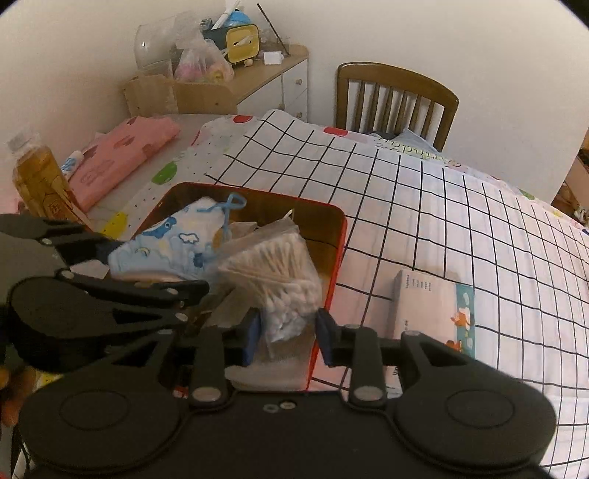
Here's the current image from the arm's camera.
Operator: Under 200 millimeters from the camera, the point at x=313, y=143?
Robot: No.
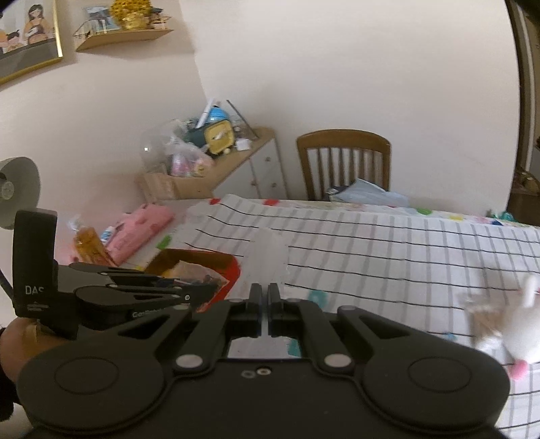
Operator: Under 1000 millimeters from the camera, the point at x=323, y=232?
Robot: Yes.
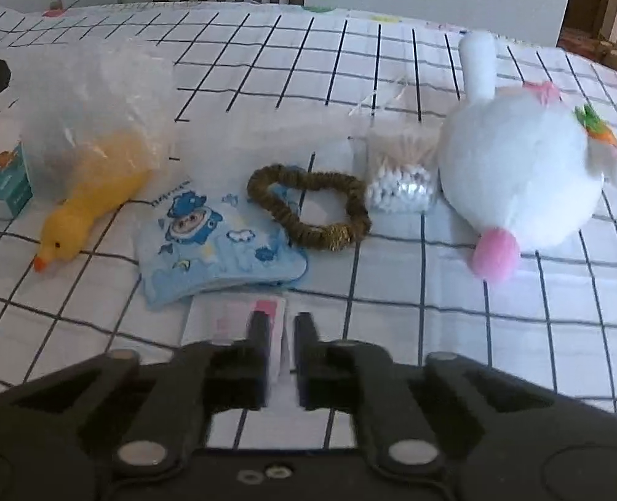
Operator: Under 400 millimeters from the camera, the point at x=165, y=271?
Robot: Yes.
